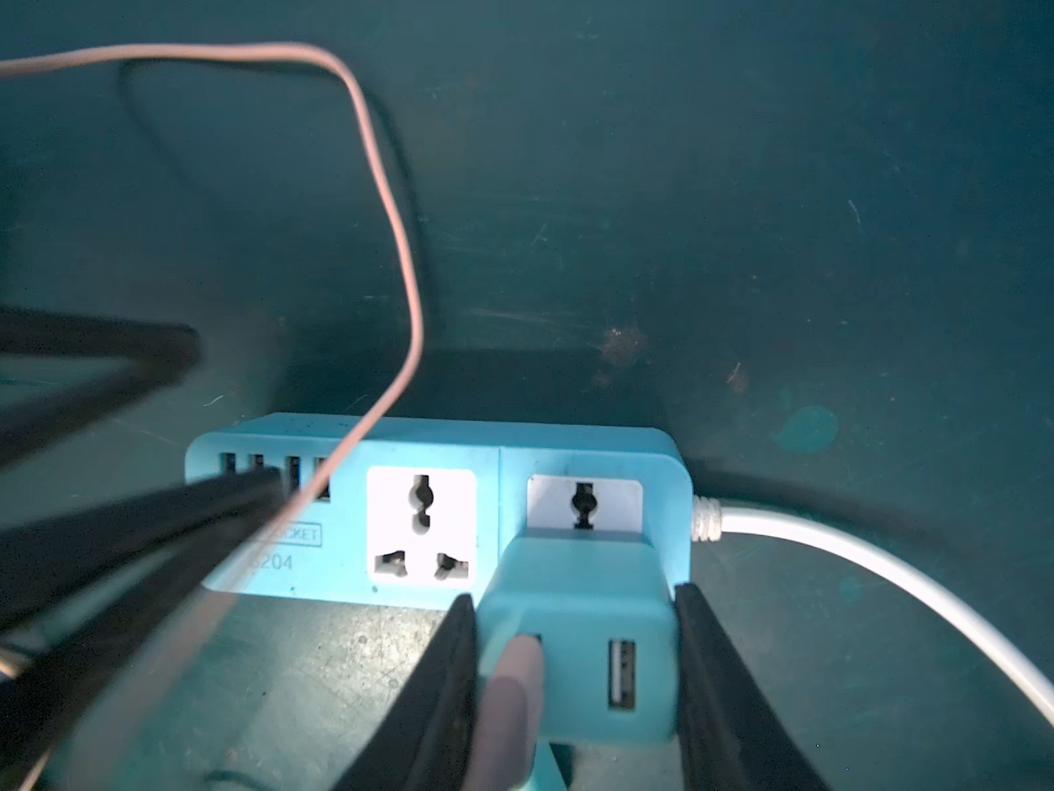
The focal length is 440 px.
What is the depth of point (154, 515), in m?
0.102
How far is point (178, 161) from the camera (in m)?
0.170
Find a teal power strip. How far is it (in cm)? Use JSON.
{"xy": [612, 446], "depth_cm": 13.5}
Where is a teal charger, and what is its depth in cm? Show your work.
Location: (579, 650)
Opposite edges: (479, 639), (677, 637)
Size in the image = sqrt((677 - 479)^2 + (639 - 637)^2) = 198 px
Real size ≈ 3.7 cm
Distance from the camera = focal length * real size / size in the image = 440 * 3.7 / 198 = 8.2 cm
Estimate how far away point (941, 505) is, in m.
0.151
